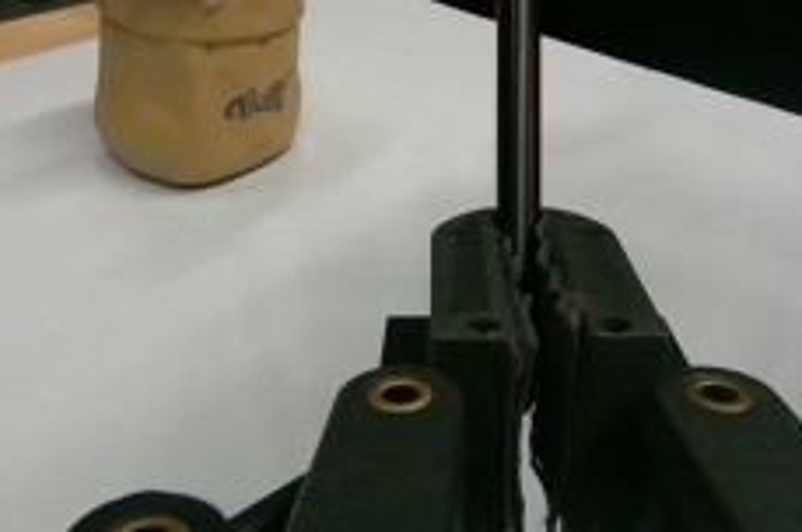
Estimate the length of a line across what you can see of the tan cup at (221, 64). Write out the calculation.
Real span ~ 7.4 cm
Endpoints: (100, 61), (296, 67)
Span in the image = sqrt((296 - 100)**2 + (67 - 61)**2) = 196 px
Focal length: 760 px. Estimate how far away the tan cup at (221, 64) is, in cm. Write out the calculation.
Distance from the camera = focal length * real span / span in the image = 760 * 7.4 / 196 = 28.7 cm
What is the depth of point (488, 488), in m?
0.077
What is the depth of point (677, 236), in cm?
32.9
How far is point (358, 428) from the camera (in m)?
0.067
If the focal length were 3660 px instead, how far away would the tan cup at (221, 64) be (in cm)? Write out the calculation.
Distance from the camera = focal length * real span / span in the image = 3660 * 7.4 / 196 = 138.2 cm
